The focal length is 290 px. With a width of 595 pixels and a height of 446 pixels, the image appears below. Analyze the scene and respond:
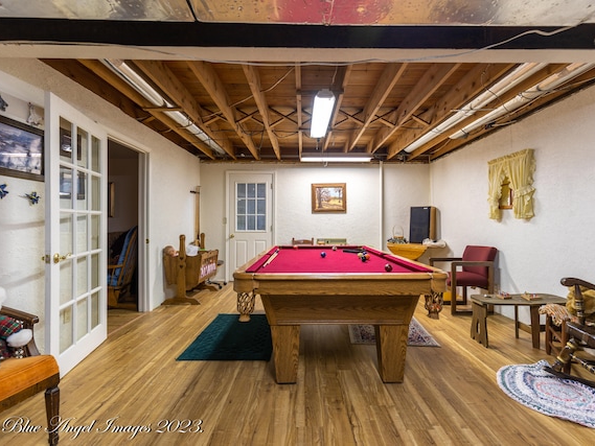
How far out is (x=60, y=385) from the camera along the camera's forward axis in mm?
2185

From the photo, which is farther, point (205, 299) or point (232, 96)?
point (205, 299)

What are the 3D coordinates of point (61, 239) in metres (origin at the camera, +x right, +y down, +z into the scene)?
(-1.85, 0.13, 2.35)

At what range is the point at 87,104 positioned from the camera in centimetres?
284

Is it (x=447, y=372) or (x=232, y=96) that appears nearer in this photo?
(x=447, y=372)

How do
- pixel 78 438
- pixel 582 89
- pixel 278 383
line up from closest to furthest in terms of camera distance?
pixel 78 438 → pixel 278 383 → pixel 582 89

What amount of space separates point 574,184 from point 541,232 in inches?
23.7

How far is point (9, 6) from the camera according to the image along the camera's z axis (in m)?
1.54

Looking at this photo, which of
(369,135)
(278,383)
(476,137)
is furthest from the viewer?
(369,135)

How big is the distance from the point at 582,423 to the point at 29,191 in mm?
3909

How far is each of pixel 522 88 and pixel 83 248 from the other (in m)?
4.19

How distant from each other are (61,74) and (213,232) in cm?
370

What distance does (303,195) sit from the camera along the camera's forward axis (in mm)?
5877

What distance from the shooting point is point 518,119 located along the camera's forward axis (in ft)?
11.2

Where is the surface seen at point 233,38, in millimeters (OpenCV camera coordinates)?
(-370, -1081, 1730)

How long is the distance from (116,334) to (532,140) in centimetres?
498

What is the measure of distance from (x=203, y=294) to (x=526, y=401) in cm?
430

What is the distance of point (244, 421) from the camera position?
177 cm

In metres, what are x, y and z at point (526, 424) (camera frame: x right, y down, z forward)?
(1.35, 1.19, 1.71)

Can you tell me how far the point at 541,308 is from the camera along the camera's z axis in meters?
2.51

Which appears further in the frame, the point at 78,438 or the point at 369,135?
the point at 369,135

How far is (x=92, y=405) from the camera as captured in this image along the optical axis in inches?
76.3

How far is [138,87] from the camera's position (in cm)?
263
